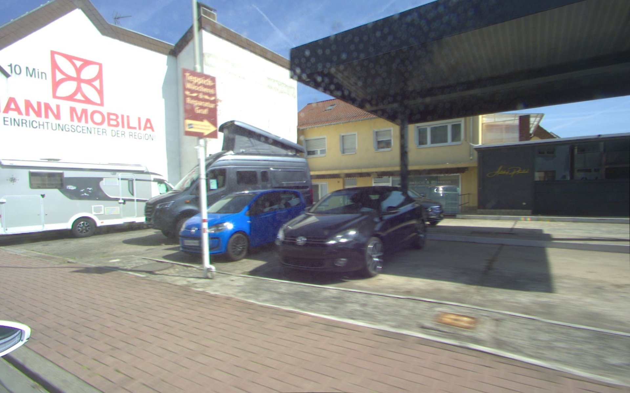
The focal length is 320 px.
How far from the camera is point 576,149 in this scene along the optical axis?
46.3ft

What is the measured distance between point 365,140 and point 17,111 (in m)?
17.3

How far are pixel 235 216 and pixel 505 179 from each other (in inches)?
460

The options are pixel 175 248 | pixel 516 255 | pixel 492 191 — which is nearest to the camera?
pixel 516 255

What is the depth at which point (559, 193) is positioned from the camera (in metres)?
12.7

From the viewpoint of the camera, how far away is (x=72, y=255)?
27.5 feet

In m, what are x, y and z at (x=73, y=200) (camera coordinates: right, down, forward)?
(-9.29, -0.08, 12.40)

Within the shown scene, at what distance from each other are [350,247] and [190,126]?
3535mm

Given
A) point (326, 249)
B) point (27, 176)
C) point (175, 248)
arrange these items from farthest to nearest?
point (27, 176) > point (175, 248) > point (326, 249)

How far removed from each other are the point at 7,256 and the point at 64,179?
14.6 feet

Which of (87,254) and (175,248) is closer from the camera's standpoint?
(175,248)

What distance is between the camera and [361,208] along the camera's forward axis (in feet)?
20.1

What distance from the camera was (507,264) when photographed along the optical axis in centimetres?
570

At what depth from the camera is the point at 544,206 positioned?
1297cm

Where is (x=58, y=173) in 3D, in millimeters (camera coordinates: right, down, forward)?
(-9576, -1028, 11989)

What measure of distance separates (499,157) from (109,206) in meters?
16.6

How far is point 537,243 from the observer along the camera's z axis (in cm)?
725

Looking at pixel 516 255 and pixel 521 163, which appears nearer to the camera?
pixel 516 255

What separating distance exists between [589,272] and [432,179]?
14.1 m

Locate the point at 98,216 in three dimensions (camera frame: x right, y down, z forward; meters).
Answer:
(-8.80, 0.56, 13.05)

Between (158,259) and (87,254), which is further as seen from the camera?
(87,254)

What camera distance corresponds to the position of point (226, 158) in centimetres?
1119

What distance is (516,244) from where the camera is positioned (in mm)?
7472
